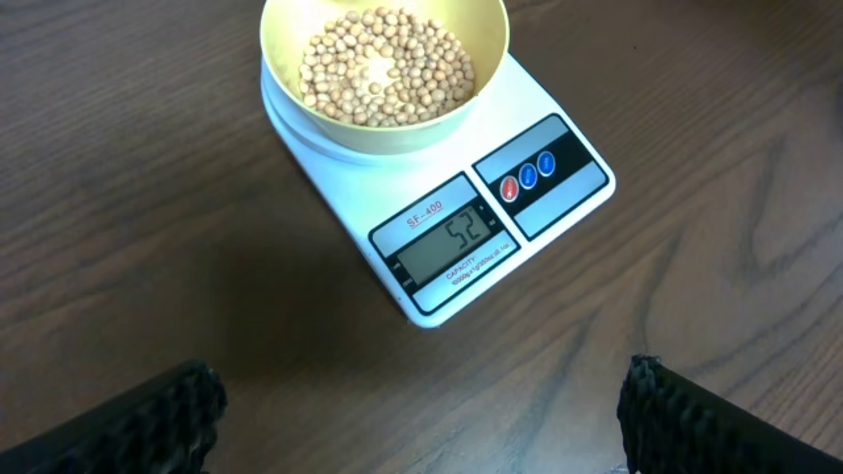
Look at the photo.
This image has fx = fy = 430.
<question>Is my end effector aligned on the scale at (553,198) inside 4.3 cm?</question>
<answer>Nope.</answer>
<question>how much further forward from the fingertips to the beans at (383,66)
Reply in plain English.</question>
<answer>The approach-axis offset between the TCP and the beans at (383,66) is 182 mm.</answer>
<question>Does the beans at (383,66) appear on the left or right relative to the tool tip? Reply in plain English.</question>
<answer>Horizontally, the beans at (383,66) is offset from the gripper to the left.</answer>
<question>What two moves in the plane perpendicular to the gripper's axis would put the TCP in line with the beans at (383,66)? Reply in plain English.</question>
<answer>The sideways and vertical offset from the gripper's axis to the beans at (383,66) is 22 mm left and 53 mm up.</answer>
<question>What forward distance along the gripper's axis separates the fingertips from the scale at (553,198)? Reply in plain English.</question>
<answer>Along where the gripper points, the separation between its tips and the scale at (553,198) is 165 mm.</answer>
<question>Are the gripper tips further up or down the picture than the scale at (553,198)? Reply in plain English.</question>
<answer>The gripper tips are further down in the picture.</answer>
